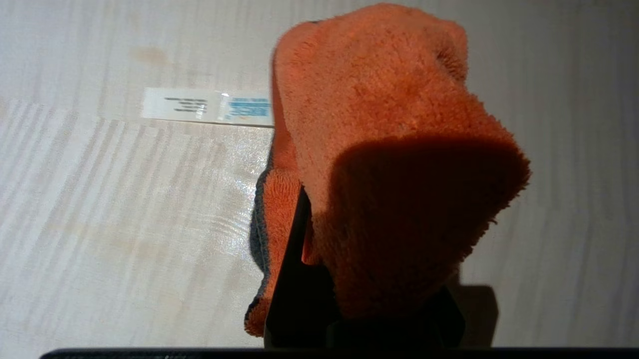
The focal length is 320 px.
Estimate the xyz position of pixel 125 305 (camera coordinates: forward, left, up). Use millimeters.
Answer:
(188, 116, -74)

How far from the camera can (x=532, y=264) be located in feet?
0.605

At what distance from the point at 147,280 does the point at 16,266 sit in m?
0.091

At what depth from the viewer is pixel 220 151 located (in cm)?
19.6

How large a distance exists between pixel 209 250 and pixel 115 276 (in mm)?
59

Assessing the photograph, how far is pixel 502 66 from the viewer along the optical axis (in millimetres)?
200

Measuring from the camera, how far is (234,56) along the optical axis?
0.671ft

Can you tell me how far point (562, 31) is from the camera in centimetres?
20.1

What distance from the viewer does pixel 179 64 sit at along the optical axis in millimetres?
206

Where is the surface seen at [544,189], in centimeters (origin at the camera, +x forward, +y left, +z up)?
(18.9, -13.3, -0.5)

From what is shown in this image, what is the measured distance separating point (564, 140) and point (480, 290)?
4.07 inches

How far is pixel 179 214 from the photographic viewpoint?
19.2 cm

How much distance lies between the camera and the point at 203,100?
0.200 m

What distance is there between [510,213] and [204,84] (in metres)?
0.203

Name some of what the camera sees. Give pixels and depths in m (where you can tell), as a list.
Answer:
- cloth (379, 149)
- white label (206, 106): 0.200 m
